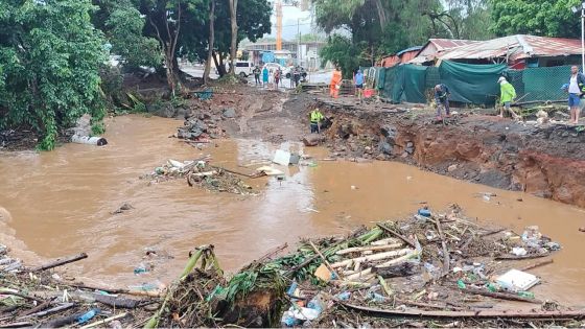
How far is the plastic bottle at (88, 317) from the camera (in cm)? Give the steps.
Edges: (77, 322), (99, 309)
True size ≈ 29.3 cm
Size in the image = sqrt((99 - 77)^2 + (322 - 309)^2) = 26 px
Focal length ≈ 530 px
Depth = focal length * true size / size in the image = 530 * 29.3 / 26 = 597.3 cm
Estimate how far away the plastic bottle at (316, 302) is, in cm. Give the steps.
Edges: (320, 294), (313, 309)
True size ≈ 20.2 cm
Size in the image = sqrt((320 - 313)^2 + (309 - 294)^2) = 17 px
Depth = focal length * true size / size in the image = 530 * 20.2 / 17 = 629.8 cm
